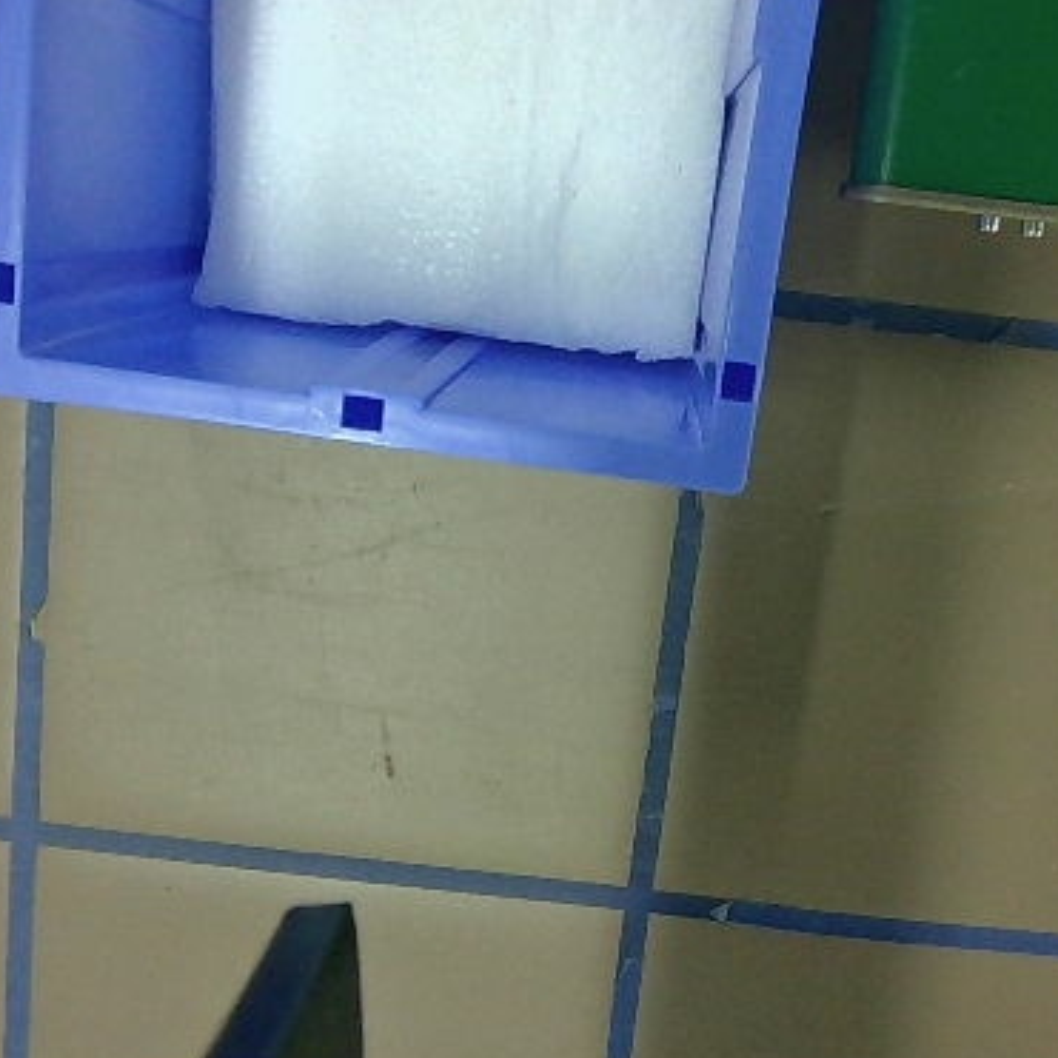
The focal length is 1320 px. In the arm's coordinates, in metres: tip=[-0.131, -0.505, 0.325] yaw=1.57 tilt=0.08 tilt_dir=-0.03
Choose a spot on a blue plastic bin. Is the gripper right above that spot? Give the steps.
Blue plastic bin: pixel (101, 55)
Going straight down, the gripper lands at: (685, 449)
Error right in the image ≈ -0.159 m
Error up in the image ≈ 0.129 m
Image right, in the arm's axes = (cos(yaw), sin(yaw)) = (cos(1.57), sin(1.57)) = (0.001, 1.000)
Image up, in the arm's axes = (-sin(yaw), cos(yaw)) = (-1.000, 0.001)
Move = error right * image right + error up * image up = -0.159 * (0.001, 1.000) + 0.129 * (-1.000, 0.001) = (-0.129, -0.159) m
Goal = tip + move = (-0.131, -0.505) + (-0.129, -0.159) = (-0.260, -0.664) m
Length of the move = sqrt((-0.129)^2 + (-0.159)^2) = 0.205 m
Lined up (within 0.02 m)? 0.205 >= 0.02, so no
